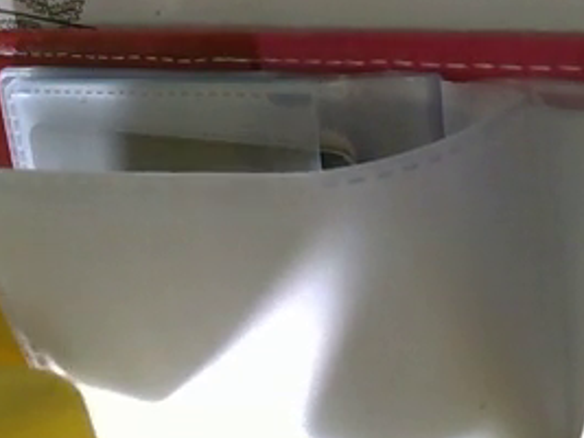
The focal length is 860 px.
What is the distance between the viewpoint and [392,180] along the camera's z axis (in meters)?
0.083

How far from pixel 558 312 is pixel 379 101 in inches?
1.11

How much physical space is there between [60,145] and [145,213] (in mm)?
29

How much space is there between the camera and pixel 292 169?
0.099 meters

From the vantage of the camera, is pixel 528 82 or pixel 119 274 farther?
pixel 119 274

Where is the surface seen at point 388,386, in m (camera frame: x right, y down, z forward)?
(0.011, 0.019, 0.095)

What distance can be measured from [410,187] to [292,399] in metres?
0.035

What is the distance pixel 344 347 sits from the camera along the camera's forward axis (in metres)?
0.095

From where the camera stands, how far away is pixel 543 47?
0.248ft

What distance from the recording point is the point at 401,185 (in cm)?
8.3

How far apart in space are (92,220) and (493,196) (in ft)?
0.154

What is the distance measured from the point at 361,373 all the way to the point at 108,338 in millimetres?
34

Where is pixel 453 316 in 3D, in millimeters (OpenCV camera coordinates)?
(17, 10, 87)

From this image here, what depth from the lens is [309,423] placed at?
0.104m

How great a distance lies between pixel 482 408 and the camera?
9.0 cm

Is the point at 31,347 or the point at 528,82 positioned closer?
the point at 528,82

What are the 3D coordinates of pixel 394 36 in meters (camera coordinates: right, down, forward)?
(0.011, -0.018, 0.086)

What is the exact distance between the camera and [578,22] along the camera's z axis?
7.3 cm

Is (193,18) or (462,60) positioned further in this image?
(193,18)

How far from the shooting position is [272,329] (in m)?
0.099
